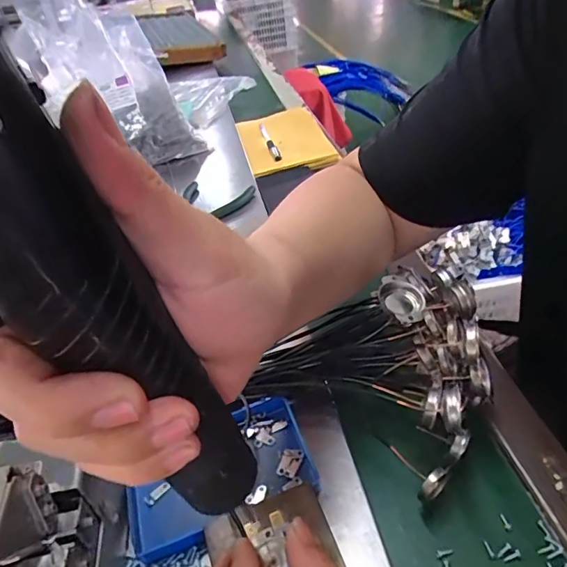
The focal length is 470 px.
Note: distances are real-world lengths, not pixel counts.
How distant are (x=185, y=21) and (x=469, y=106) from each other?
1626 millimetres

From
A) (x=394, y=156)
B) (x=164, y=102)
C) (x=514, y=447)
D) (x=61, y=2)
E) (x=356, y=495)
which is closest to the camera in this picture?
(x=356, y=495)

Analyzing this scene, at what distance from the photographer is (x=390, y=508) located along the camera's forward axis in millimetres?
302

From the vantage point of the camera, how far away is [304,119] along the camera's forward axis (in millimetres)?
839

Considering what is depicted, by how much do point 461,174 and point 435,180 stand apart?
0.063 feet

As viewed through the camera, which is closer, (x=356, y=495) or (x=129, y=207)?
(x=129, y=207)

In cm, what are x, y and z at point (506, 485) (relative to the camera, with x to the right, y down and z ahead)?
(14.3, 13.0, 30.4)

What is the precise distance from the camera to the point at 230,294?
0.482ft

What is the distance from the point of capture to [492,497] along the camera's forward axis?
0.299 metres

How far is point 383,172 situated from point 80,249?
286 millimetres

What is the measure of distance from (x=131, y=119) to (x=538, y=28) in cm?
55.7

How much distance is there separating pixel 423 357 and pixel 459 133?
157mm

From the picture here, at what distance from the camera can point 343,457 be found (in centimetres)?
30.9

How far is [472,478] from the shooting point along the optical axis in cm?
30.8

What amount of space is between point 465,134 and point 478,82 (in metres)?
0.033

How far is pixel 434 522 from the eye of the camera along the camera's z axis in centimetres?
29.3

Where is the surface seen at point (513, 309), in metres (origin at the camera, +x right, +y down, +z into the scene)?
(0.574, 0.065, 1.180)

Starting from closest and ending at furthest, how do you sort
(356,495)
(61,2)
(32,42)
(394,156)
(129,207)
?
1. (129,207)
2. (356,495)
3. (394,156)
4. (32,42)
5. (61,2)

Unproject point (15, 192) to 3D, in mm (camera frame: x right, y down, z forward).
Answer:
(-60, -20, 106)

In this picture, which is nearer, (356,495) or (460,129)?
(356,495)

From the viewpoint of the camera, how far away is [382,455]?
1.069 feet

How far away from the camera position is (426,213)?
35.8 cm

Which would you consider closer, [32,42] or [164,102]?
[164,102]
